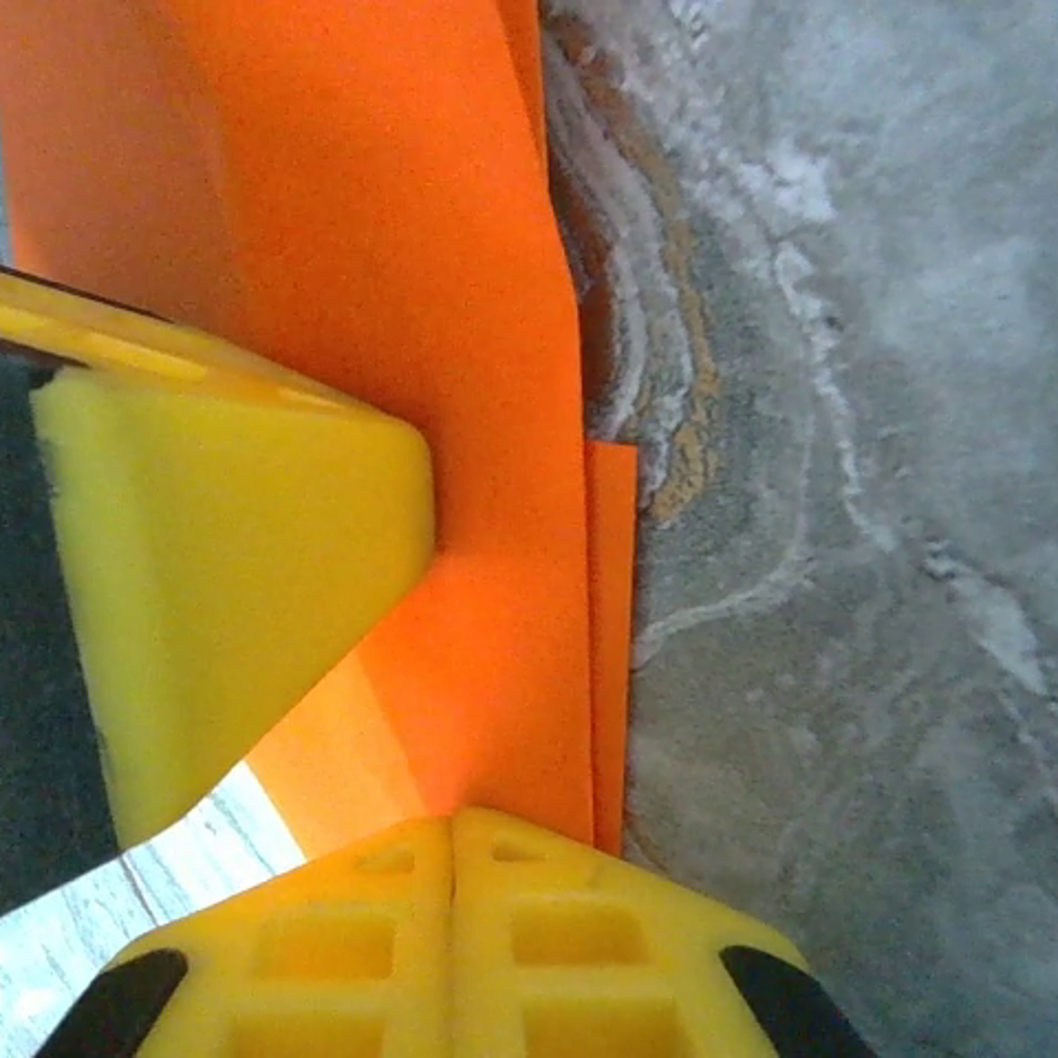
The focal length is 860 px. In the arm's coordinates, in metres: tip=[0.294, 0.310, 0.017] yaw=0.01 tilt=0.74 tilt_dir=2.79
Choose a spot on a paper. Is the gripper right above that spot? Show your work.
Paper: pixel (419, 285)
Going straight down, the gripper lands at: (470, 845)
Error right in the image ~ -0.001 m
Error up in the image ~ 0.060 m
Image right, in the arm's axes = (cos(yaw), sin(yaw)) = (cos(0.01), sin(0.01)) = (1.000, 0.010)
Image up, in the arm's axes = (-sin(yaw), cos(yaw)) = (-0.010, 1.000)
Move = error right * image right + error up * image up = -0.001 * (1.000, 0.010) + 0.060 * (-0.010, 1.000) = (-0.002, 0.060) m
New position = tip + move = (0.294, 0.310) + (-0.002, 0.060) = (0.292, 0.370) m
Length of the move = sqrt((-0.002)**2 + 0.060**2) = 0.060 m
Lined up (within 0.02 m)? 0.060 >= 0.02, so no
